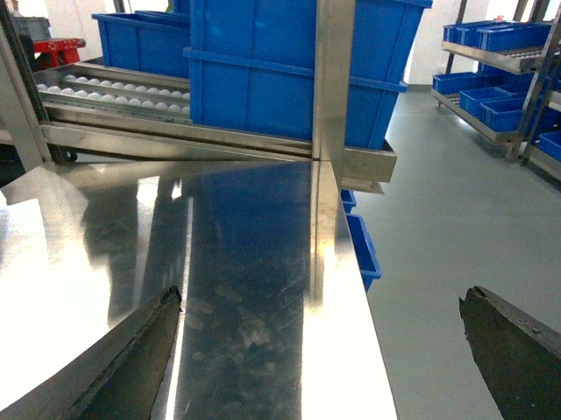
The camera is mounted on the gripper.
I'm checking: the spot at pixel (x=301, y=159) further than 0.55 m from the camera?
yes
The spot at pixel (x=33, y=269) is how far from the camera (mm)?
The spot at pixel (x=33, y=269) sits about 431 mm away.
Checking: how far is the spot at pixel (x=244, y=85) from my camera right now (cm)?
The camera is 76.6 cm from the spot at pixel (x=244, y=85).
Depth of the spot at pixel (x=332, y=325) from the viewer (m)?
Looks like 0.355 m.
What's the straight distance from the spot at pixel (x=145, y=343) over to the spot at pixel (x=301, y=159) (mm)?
They're about 700 mm apart.
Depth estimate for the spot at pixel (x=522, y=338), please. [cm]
Its depth is about 7.5 cm.
